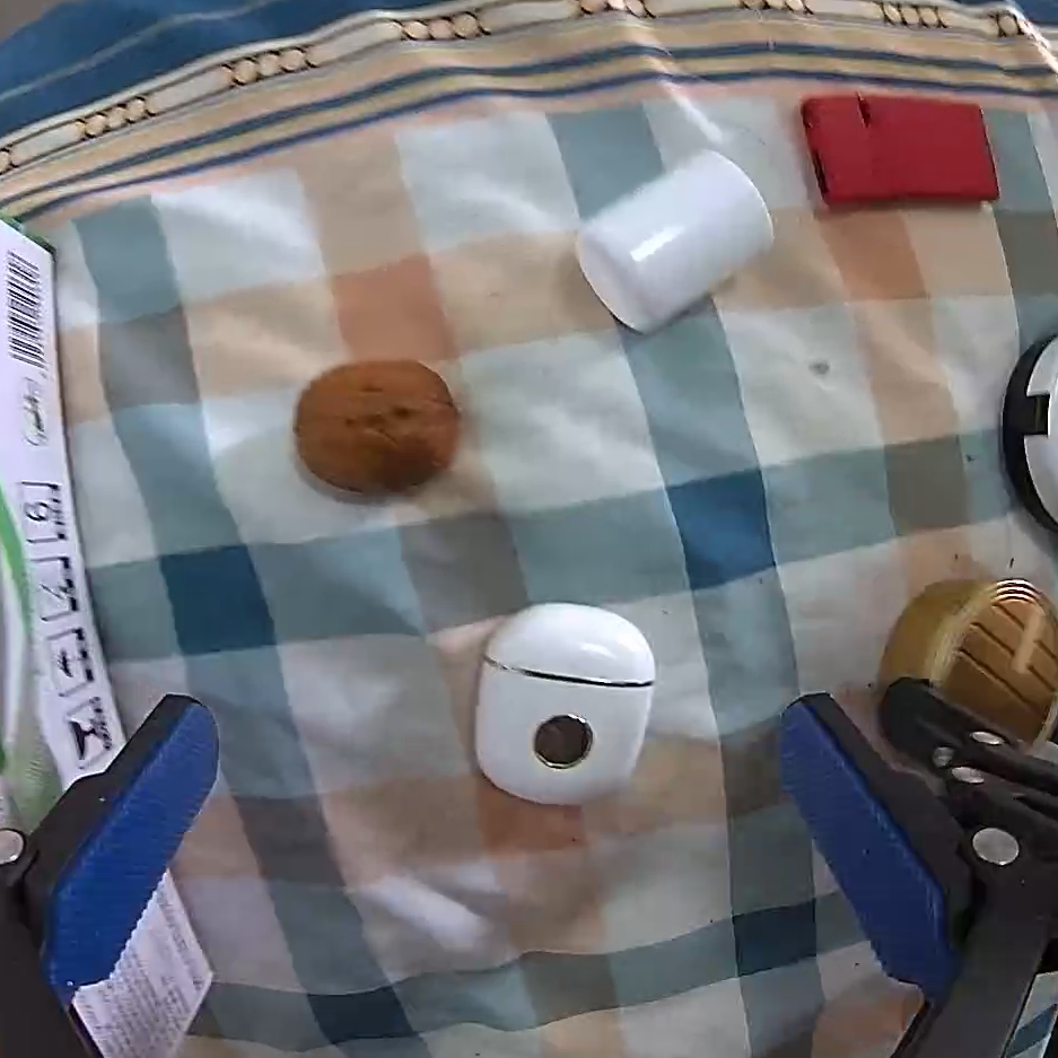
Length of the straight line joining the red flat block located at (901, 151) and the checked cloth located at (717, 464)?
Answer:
My estimate is 12 cm.
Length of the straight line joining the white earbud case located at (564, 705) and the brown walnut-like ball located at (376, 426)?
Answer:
My estimate is 8 cm.
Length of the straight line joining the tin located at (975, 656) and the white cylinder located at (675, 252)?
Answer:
My estimate is 14 cm.
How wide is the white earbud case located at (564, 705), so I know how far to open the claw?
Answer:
I'd estimate 5 cm.
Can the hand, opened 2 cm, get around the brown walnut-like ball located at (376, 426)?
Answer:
No
